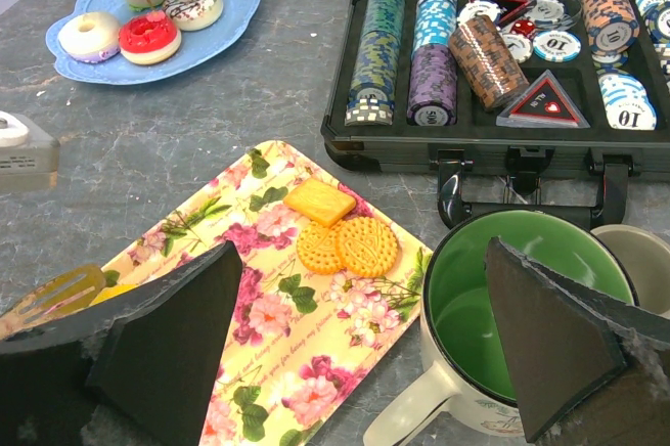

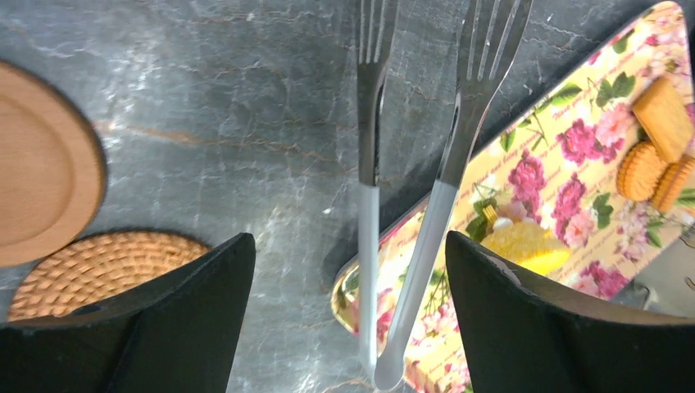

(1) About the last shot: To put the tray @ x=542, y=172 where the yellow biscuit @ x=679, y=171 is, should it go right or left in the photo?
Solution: right
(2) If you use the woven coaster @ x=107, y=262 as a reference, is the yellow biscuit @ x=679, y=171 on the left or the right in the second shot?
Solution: right
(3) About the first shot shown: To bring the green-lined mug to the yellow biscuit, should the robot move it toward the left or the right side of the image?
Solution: left
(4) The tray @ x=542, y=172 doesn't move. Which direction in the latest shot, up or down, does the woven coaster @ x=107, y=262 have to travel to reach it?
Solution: up
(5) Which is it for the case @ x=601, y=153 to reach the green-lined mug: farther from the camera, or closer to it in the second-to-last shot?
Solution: closer
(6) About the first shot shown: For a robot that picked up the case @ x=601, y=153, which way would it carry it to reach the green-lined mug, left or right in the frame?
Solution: left
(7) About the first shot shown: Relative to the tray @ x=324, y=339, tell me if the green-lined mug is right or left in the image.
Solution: right
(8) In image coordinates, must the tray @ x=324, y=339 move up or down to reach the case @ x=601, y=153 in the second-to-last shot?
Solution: up
